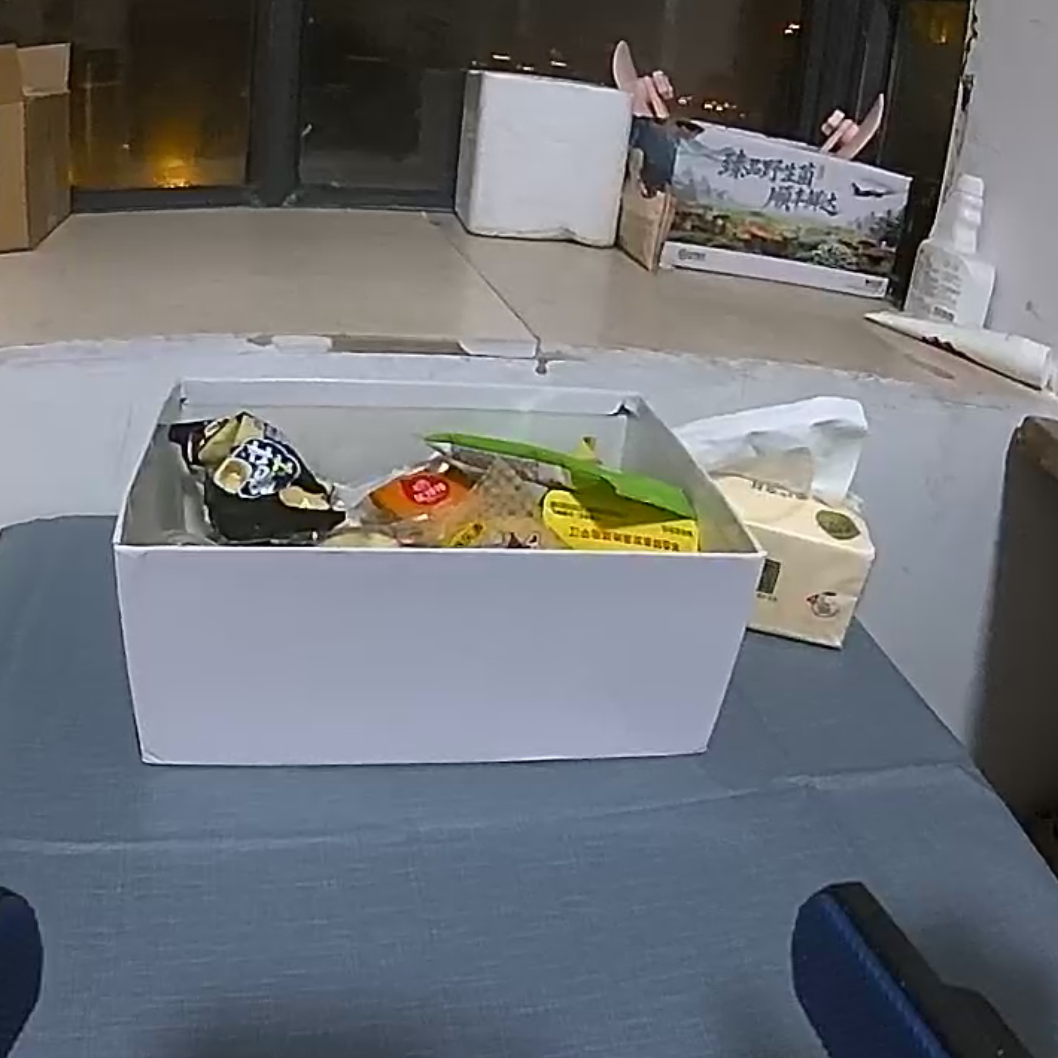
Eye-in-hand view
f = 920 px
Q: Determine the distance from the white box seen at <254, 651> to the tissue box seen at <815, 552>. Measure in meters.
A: They're about 0.34 m apart.
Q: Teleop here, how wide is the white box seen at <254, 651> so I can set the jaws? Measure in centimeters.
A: Looks like 28 cm.
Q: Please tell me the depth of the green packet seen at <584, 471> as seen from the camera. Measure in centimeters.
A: The green packet seen at <584, 471> sits about 45 cm away.
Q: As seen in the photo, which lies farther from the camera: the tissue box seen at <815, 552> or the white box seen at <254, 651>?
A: It's the tissue box.
